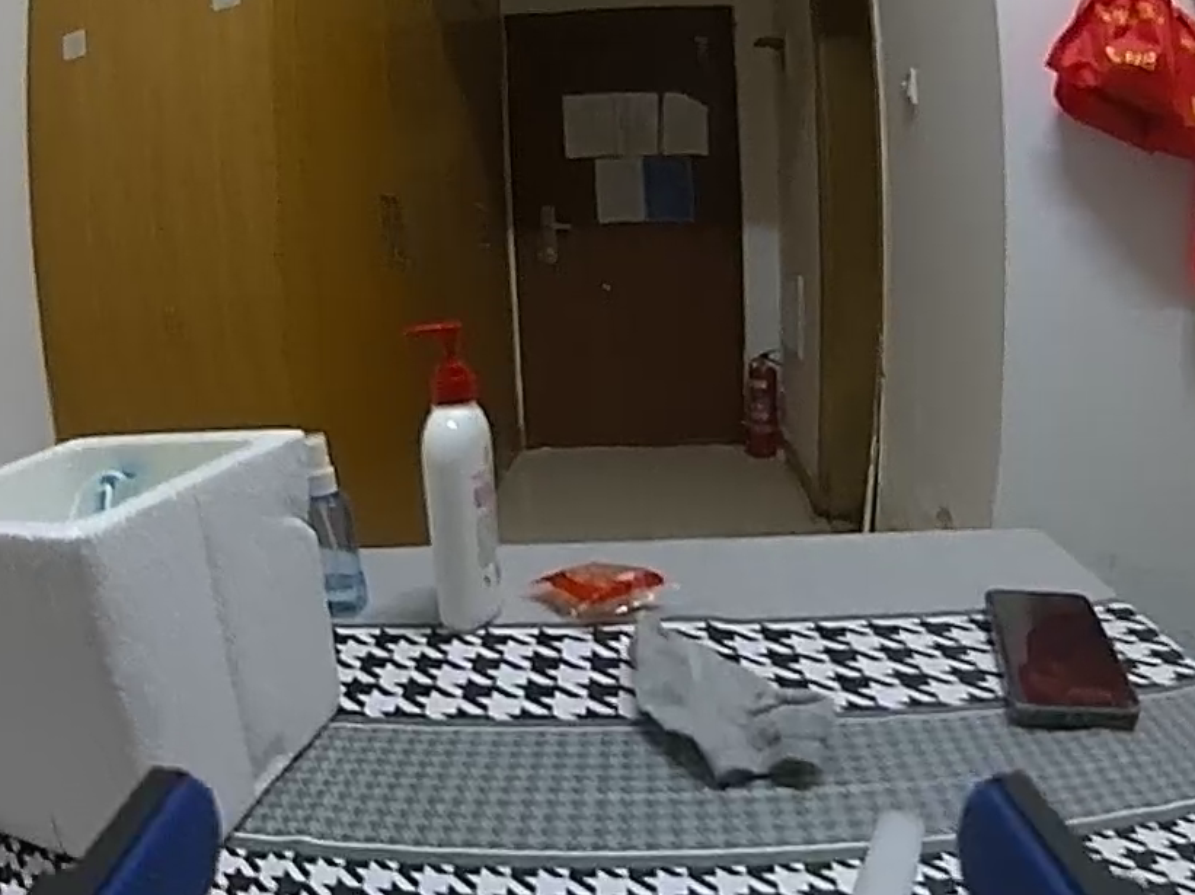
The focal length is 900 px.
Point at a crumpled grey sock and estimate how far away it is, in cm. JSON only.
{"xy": [731, 694], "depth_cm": 47.4}
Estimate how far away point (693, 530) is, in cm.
306.8
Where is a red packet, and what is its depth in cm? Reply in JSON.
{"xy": [596, 587], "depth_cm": 59.4}
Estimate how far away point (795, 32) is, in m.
3.00
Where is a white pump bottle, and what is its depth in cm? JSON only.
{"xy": [462, 504], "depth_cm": 56.3}
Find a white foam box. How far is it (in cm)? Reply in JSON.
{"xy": [106, 620], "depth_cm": 30.0}
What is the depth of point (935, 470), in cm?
181.8
